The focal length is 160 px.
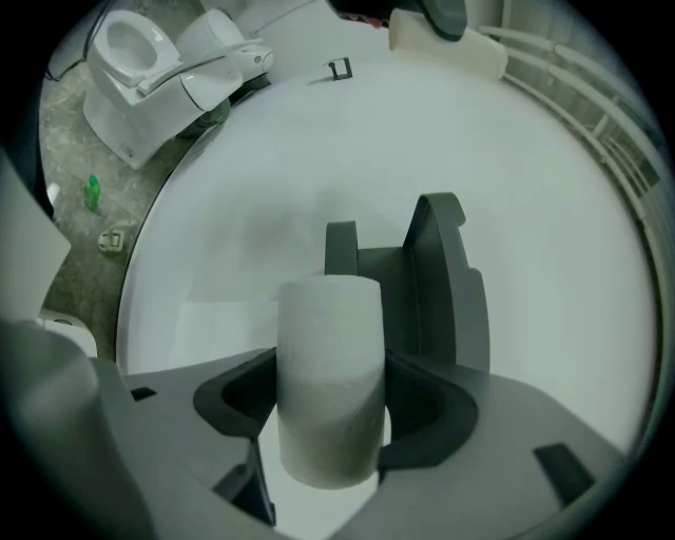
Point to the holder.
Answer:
[428,280]

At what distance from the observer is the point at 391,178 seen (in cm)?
22.4

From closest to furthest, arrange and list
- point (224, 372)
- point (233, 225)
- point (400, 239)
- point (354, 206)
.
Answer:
point (224, 372)
point (400, 239)
point (354, 206)
point (233, 225)

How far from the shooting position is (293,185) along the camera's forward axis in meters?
0.262

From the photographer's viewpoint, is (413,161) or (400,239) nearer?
(400,239)

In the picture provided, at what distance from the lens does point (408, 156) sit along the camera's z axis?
235 mm

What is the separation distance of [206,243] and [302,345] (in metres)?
0.321

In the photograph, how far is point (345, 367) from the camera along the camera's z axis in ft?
0.209

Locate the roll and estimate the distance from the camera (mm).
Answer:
(328, 386), 61 mm

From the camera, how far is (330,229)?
11.7 centimetres

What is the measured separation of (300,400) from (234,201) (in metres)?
0.346

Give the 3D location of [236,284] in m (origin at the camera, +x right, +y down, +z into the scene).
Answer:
(-0.154, 0.022, 0.219)

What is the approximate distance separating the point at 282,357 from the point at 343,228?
0.092 metres

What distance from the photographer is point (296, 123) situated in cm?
35.4

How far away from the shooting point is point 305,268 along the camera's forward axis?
204 millimetres

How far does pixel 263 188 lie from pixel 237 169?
0.126m

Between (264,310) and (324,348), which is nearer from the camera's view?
(324,348)

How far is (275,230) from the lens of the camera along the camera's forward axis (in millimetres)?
236

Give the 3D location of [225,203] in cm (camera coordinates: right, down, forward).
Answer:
(-23.5, -14.1, 27.9)
